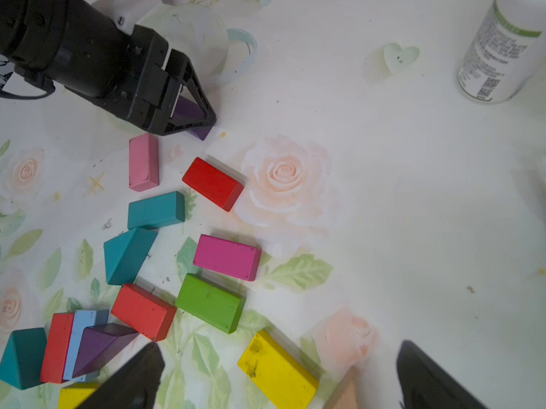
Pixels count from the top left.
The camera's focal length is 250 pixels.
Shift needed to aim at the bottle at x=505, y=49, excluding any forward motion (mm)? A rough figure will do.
right: 153, then up: 105
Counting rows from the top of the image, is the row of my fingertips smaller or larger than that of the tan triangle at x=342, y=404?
Smaller.
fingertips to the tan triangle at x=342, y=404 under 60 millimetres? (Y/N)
N.
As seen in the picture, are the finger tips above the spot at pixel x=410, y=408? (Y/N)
Y.
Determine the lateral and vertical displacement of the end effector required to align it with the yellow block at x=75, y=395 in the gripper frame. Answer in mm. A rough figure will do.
left: 193, then down: 162
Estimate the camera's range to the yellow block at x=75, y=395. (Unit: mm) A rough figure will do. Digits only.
234
